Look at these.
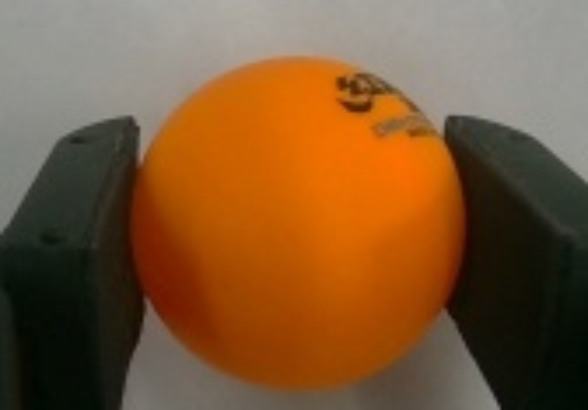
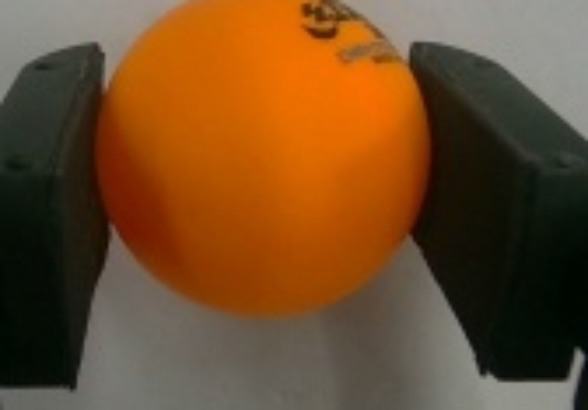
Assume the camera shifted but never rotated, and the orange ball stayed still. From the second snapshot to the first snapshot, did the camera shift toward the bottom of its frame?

No.

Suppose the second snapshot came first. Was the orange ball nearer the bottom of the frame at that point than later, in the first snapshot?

No.

